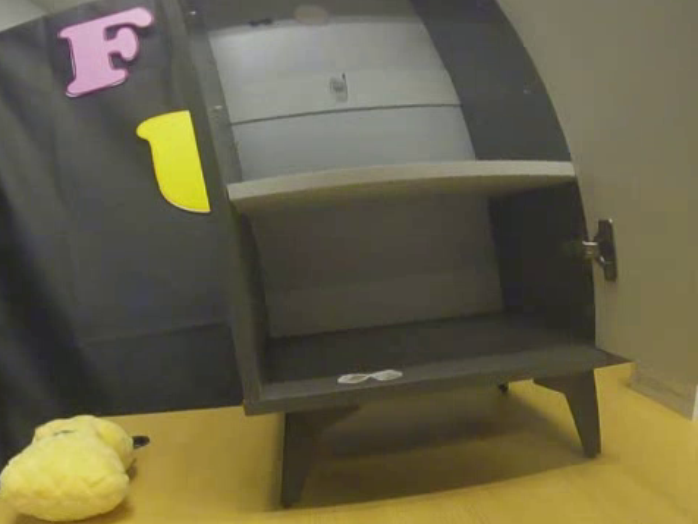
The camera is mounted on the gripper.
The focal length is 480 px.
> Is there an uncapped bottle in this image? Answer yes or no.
no
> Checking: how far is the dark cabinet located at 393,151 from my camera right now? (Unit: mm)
668
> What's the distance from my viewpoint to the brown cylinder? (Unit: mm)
brown cylinder not visible
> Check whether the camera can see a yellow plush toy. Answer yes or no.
yes
